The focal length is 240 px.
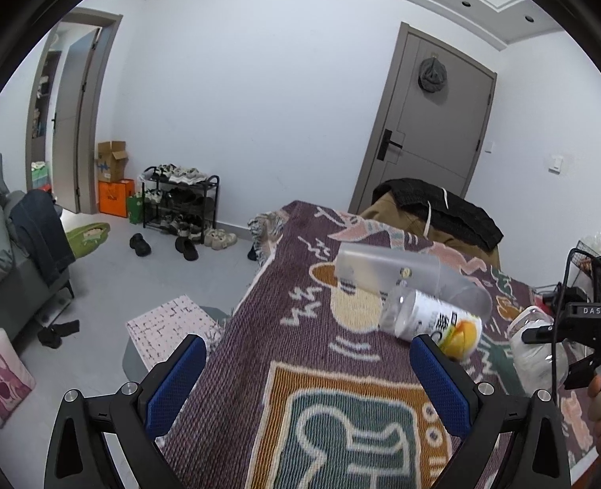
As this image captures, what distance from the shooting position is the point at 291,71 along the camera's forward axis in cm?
143.5

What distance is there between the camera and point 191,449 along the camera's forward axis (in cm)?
10.6

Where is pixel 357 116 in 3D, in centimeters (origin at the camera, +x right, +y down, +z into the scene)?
(39.4, -91.2, 153.3)

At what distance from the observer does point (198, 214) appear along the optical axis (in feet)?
5.66

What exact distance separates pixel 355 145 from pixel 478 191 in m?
1.00

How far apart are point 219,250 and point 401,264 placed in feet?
5.46

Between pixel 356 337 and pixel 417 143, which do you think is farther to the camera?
pixel 417 143

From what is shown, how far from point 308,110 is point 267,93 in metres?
0.33

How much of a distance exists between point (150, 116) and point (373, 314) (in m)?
2.30

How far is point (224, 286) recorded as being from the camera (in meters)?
1.45

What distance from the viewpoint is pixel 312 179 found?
177.1 cm

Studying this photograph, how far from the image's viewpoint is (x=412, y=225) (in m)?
0.75

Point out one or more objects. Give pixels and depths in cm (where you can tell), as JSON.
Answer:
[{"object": "shoe rack", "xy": [181, 198], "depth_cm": 170.0}, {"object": "sofa", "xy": [10, 251]}, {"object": "grey door", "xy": [430, 119], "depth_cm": 144.2}, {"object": "labelled clear cup", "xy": [430, 319]}]

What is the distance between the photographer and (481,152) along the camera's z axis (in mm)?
1445

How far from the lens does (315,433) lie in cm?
14.9

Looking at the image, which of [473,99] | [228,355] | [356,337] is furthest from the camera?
[473,99]

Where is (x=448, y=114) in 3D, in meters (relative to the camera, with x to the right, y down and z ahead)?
(1.089, -1.001, 1.398)
